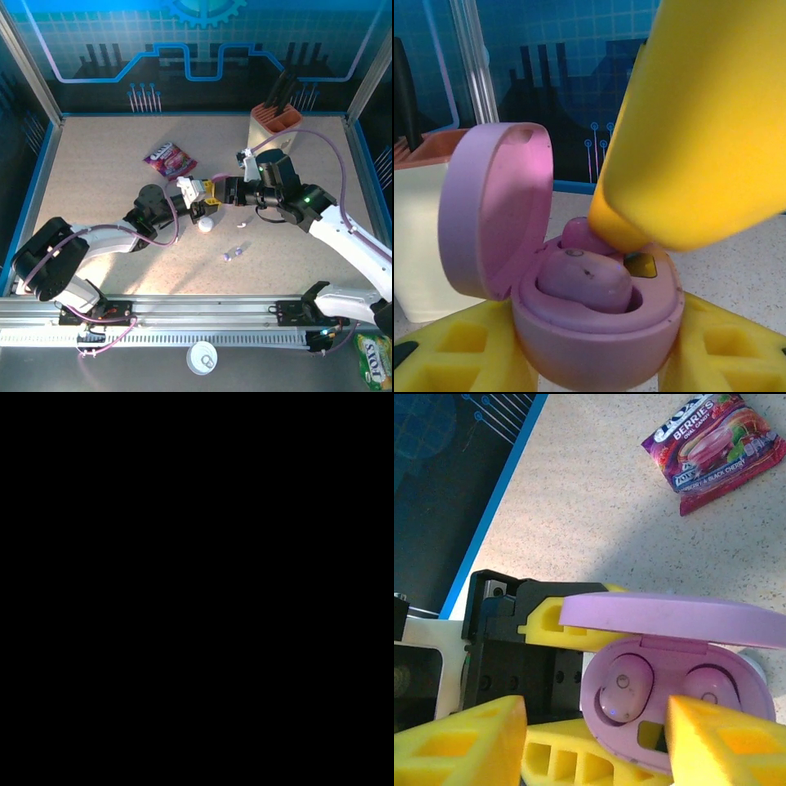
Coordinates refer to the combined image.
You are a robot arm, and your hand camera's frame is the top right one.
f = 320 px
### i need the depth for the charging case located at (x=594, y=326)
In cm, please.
The camera is 5.6 cm from the charging case located at (x=594, y=326).

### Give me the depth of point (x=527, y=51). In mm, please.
Its depth is about 677 mm.

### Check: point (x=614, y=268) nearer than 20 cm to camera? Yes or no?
Yes

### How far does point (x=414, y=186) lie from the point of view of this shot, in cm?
31.1 cm, roughly.

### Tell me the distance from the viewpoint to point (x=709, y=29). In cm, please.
Somewhere near 3.0 cm.

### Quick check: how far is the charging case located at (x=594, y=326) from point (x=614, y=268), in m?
It comes to 0.015 m.

